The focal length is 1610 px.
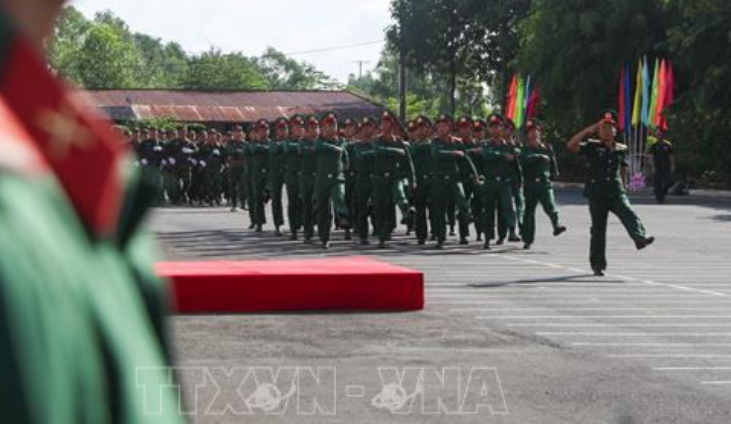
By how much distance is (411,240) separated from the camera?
77.5 ft

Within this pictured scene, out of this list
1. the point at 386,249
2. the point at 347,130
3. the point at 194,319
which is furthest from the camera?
the point at 347,130

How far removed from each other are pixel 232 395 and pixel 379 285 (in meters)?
3.99

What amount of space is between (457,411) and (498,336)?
3051 millimetres

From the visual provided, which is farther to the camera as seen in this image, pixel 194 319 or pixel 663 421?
pixel 194 319

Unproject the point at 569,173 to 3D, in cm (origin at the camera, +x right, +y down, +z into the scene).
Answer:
(741, -141, 5874)

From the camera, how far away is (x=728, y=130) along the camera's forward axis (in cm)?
4418

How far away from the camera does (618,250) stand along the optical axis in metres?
20.5

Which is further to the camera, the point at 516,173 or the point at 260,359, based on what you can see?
the point at 516,173

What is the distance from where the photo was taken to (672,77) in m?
45.5

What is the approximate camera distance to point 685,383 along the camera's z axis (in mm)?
8851

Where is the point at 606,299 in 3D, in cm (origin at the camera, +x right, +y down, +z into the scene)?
(205, 75, 1377)

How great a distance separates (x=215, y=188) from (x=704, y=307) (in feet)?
83.5

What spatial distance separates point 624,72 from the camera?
48153 mm

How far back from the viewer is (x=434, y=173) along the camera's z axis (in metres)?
22.8

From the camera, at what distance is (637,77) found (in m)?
48.0

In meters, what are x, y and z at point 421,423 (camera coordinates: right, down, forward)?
(0.26, 0.99, 7.56)

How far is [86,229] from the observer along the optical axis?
871 mm

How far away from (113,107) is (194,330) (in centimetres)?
6623

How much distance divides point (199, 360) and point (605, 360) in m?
2.43

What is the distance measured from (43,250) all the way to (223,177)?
37.6m

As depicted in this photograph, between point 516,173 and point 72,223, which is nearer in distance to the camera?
point 72,223

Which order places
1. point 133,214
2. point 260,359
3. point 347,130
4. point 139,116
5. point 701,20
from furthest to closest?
point 139,116 > point 701,20 > point 347,130 > point 260,359 > point 133,214
